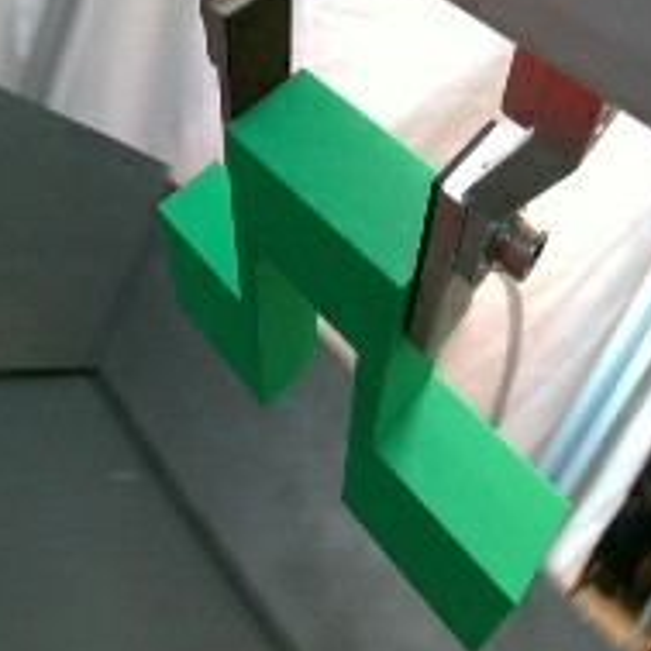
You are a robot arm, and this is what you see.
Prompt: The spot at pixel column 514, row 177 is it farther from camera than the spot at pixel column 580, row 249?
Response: no

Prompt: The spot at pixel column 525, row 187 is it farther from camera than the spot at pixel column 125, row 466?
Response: no

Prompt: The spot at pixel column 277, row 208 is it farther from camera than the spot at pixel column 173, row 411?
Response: no

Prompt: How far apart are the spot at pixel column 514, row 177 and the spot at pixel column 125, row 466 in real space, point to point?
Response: 48.3 cm

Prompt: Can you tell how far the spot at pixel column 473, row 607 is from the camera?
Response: 15.3 cm

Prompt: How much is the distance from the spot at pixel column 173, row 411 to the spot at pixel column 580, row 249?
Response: 43.6 cm

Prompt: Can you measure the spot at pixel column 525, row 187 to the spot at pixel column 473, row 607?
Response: 9.9 cm

